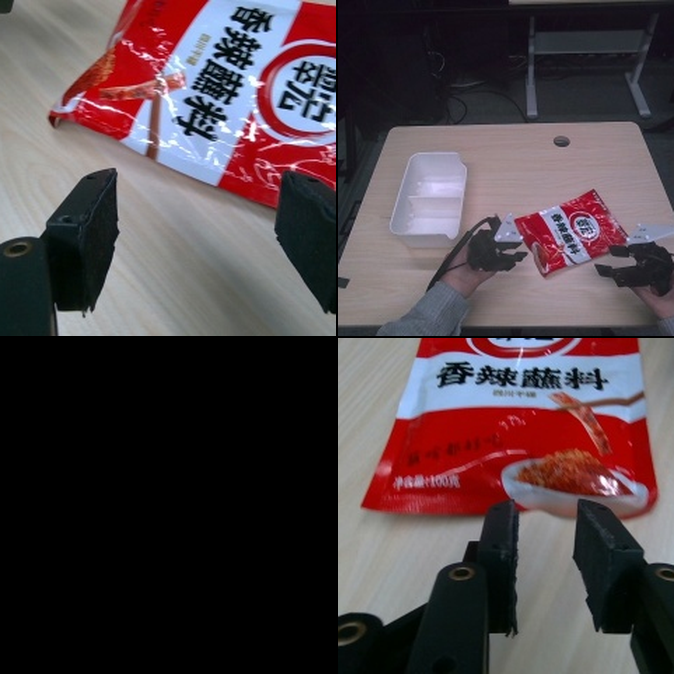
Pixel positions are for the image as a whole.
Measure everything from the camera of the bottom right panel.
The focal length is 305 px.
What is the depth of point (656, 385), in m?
0.200
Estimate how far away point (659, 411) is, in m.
0.192
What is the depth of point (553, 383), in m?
0.193
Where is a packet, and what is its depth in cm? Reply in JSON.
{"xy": [517, 428], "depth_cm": 17.2}
